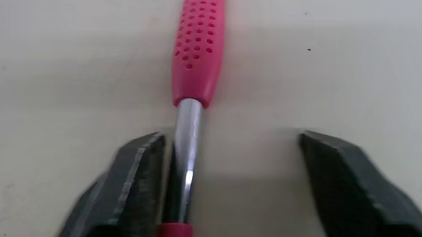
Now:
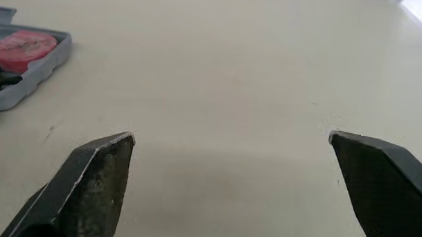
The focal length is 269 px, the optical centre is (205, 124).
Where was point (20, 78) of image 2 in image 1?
out of view
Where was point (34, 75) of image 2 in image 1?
out of view
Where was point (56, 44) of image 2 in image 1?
out of view
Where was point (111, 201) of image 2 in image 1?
on the gripper
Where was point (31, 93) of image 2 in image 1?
out of view
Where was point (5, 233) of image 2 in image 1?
on the gripper
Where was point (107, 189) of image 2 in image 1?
on the gripper
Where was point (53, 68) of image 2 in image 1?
out of view
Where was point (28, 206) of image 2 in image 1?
on the gripper
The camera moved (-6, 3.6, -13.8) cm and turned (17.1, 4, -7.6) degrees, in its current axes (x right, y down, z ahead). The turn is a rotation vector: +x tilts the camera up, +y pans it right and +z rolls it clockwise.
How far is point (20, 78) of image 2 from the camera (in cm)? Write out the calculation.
Same point in image 1: out of view, so can't triangulate
Depth by eye ≈ 23.8 cm
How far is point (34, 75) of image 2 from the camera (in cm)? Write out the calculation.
Same point in image 1: out of view, so can't triangulate
Depth by eye ≈ 25.2 cm
